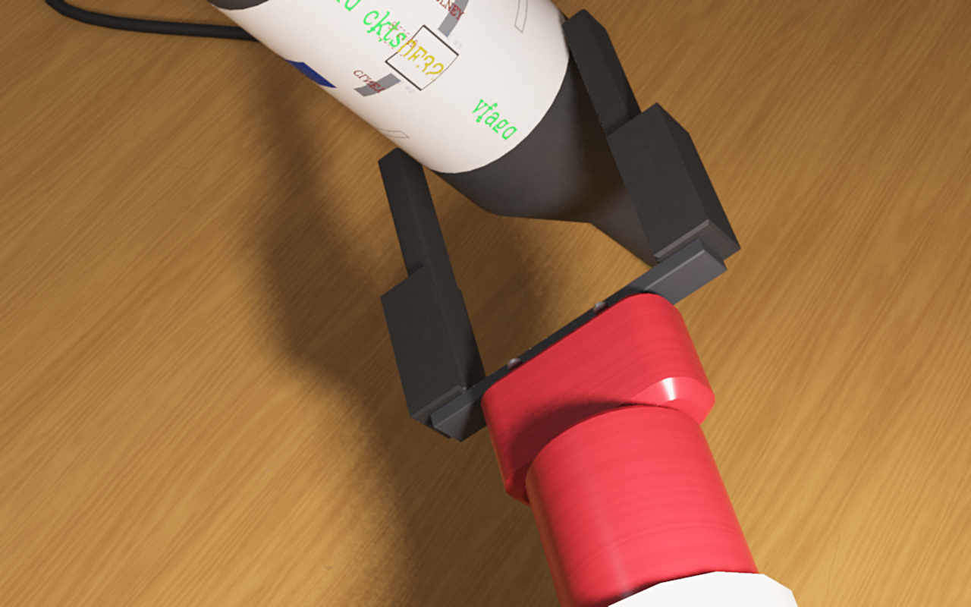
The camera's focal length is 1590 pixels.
In this picture, how far from the camera is the bottle near (464, 98)?

Approximately 0.538m.

Let me check the distance from the spot at pixel (510, 415) to the bottle near (464, 98).

Approximately 0.115m.

Is it more than 0.8m from the camera to the spot at pixel (510, 415)?

No.

Now find how far the spot at pixel (662, 117) is from the spot at pixel (388, 311).

Approximately 0.117m.

How far back from the lens is the spot at pixel (487, 371)?

Approximately 0.668m.

How much farther into the scene does the spot at pixel (458, 259) lie than the spot at pixel (409, 174)?

Approximately 0.128m.

Estimate how far the spot at pixel (435, 237) lies from the spot at pixel (487, 371) in the physical scene.

Approximately 0.115m.

Depth estimate for the spot at pixel (388, 311), please.

Approximately 0.549m.

